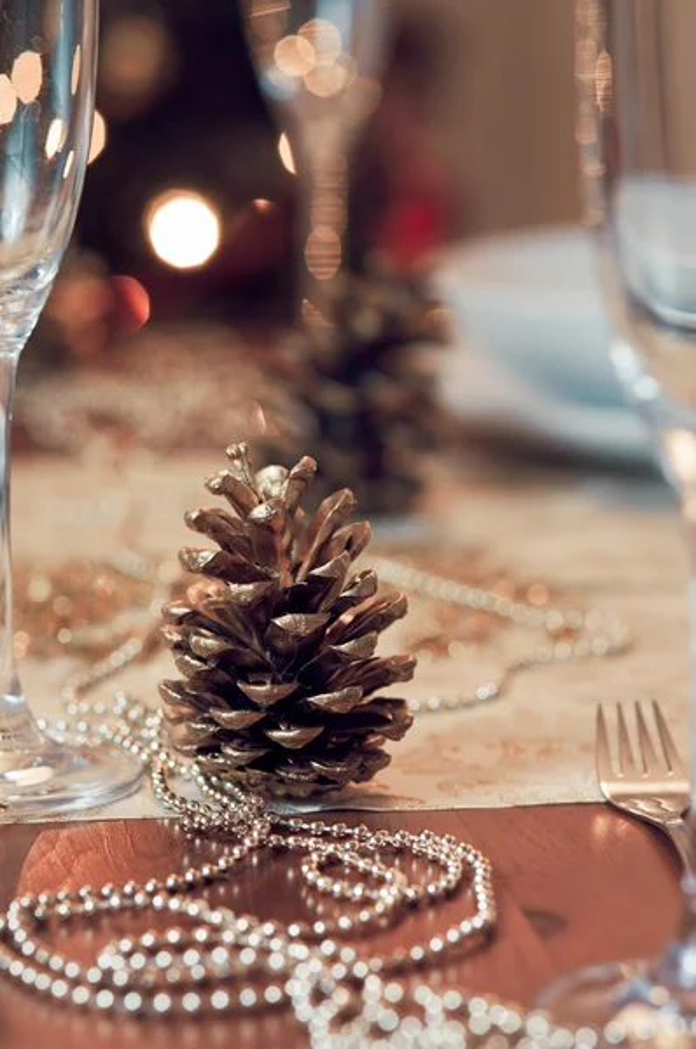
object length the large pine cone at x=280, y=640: 3.6 in
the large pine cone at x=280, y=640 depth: 22.5 in
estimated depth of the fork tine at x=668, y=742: 23.4 in
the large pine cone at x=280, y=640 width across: 2.3 in
